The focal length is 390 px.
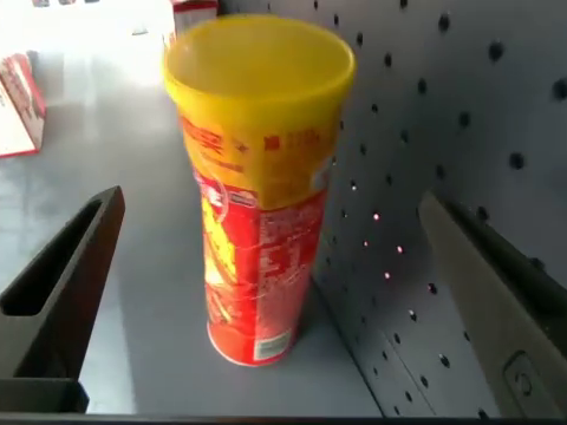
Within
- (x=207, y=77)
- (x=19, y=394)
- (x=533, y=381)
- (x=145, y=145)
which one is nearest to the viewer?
(x=19, y=394)

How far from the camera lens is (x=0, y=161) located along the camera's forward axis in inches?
15.47

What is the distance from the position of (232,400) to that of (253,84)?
0.218 meters

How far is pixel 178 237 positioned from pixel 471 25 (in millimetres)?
277

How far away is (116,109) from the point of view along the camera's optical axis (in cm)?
47.6

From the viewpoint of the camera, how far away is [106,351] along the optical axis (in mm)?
272

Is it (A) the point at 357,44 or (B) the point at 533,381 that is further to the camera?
(A) the point at 357,44

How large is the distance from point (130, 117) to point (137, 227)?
183 mm

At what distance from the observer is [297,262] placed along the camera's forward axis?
0.183 meters

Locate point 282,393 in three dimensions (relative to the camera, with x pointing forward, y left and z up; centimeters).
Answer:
(26.6, 0.1, -12.4)

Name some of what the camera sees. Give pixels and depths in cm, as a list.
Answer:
- small chip can [254, 201]: 14.5 cm
- pegboard [486, 119]: 14.3 cm

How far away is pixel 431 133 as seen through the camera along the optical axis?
16.6cm

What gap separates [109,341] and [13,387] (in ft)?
0.807

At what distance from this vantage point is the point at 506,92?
13.4cm

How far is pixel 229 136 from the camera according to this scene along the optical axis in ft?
0.413

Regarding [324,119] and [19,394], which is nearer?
[19,394]

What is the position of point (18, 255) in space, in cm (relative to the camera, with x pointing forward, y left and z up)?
(31.7, 23.2, -3.8)

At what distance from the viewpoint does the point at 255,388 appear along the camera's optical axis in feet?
0.872
